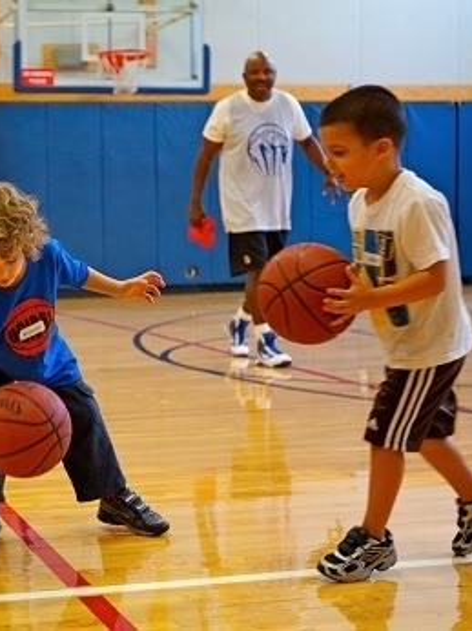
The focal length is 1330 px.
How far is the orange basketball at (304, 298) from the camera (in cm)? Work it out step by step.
Opposite edges: (304, 242), (304, 345)
True size: about 28.4 cm
Size in pixels = 345 - 242 = 103 px
Distance = focal length * true size / size in pixels = 1330 * 28.4 / 103 = 366.7 cm
